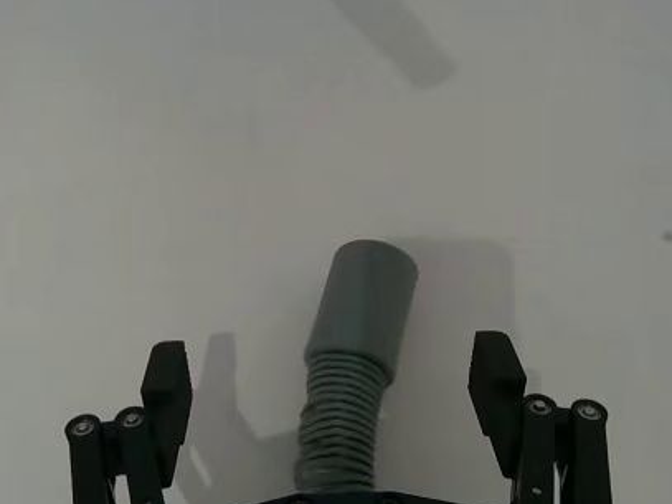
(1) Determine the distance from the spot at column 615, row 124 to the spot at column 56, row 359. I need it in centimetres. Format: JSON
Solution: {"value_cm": 22.5}
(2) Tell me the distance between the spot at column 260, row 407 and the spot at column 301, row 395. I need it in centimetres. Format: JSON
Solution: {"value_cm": 1.3}
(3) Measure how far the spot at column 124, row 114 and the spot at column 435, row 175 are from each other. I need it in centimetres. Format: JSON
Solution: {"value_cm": 12.4}
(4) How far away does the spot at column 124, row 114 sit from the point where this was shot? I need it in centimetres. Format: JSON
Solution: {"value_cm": 25.7}
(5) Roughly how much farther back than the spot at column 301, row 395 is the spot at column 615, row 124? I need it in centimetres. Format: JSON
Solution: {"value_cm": 6.3}
